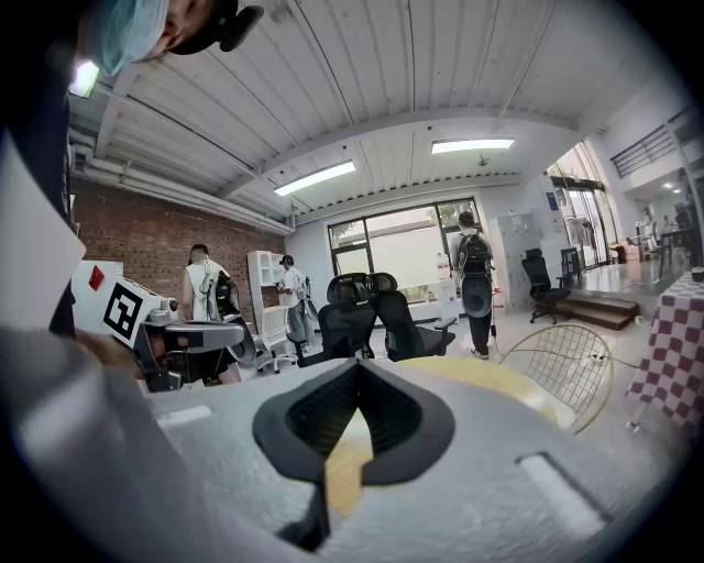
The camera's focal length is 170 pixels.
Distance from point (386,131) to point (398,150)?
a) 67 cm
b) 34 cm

a

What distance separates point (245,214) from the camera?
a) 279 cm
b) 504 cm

a

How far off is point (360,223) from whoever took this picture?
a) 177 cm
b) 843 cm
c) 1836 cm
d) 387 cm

d

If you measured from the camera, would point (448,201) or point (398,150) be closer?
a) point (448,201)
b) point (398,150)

b

